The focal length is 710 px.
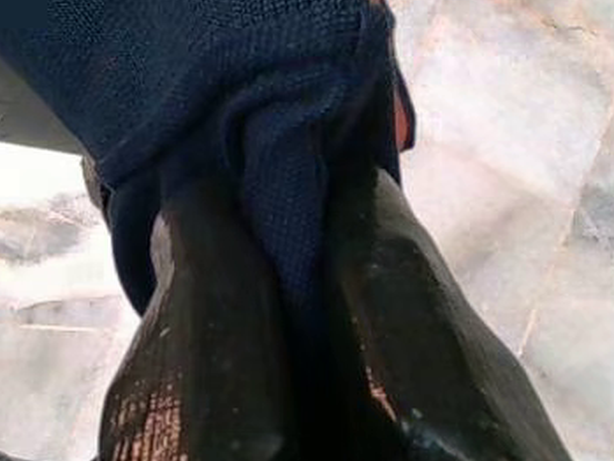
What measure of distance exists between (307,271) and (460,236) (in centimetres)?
80.6

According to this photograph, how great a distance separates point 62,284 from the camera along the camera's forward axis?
88.2 cm

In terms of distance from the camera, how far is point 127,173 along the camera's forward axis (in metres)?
0.10

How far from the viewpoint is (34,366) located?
2.800 feet

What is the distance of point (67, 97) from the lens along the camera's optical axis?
106 millimetres

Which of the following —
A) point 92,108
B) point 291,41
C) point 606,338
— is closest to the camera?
point 291,41

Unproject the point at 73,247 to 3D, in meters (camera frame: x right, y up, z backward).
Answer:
(-0.304, -0.021, -0.897)

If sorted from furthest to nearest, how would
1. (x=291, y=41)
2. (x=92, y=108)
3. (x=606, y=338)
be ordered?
(x=606, y=338)
(x=92, y=108)
(x=291, y=41)

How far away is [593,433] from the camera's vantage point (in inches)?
30.12

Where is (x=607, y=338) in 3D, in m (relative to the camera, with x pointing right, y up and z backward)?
(0.321, -0.117, -0.797)

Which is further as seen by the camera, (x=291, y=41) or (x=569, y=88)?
(x=569, y=88)

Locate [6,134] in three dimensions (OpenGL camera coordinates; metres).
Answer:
(-0.144, 0.047, -0.328)

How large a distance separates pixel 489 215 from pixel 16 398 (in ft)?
2.03

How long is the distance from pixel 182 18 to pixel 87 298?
2.750 ft

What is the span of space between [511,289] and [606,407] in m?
0.16

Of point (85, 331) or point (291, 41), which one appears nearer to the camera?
point (291, 41)

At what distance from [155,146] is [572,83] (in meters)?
0.90

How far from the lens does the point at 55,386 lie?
33.23 inches

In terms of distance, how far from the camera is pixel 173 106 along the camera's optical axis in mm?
85

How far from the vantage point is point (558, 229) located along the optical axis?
0.84 m

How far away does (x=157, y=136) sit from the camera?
89 millimetres

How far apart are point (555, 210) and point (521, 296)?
11.0 centimetres
